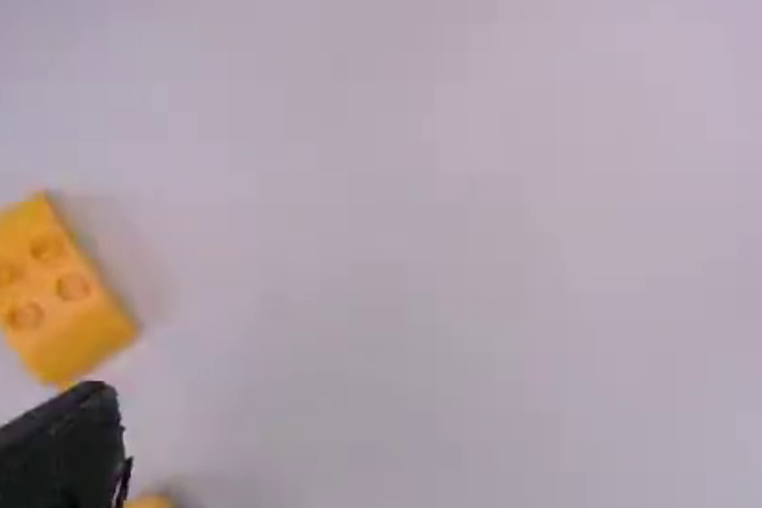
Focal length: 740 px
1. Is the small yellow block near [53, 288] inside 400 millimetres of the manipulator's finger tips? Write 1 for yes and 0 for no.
1
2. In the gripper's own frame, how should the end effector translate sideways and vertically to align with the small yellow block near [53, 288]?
137 millimetres to the left, then 71 millimetres down
